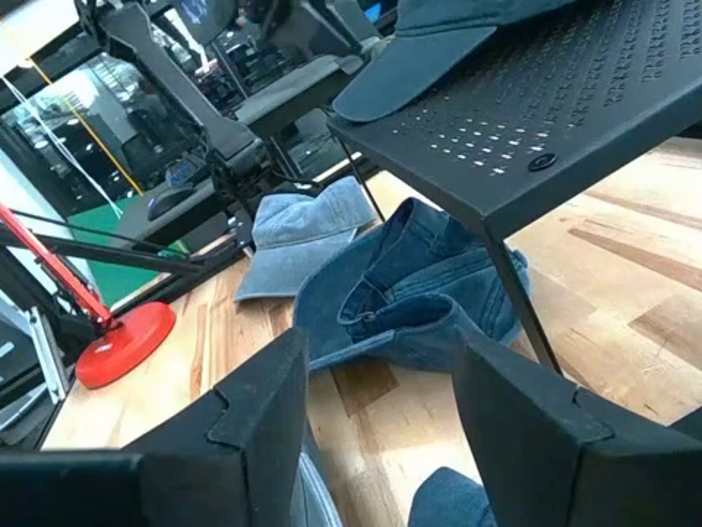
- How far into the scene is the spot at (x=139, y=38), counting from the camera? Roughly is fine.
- Roughly 26 in from the viewpoint.
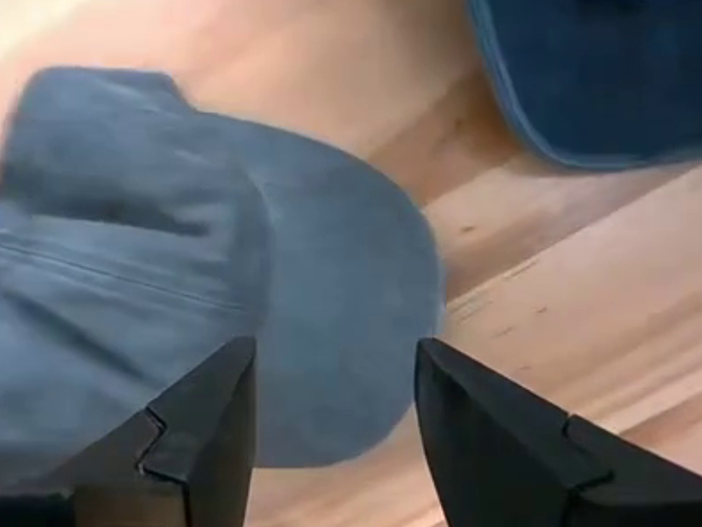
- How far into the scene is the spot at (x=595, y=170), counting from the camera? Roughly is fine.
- Roughly 11 in from the viewpoint.
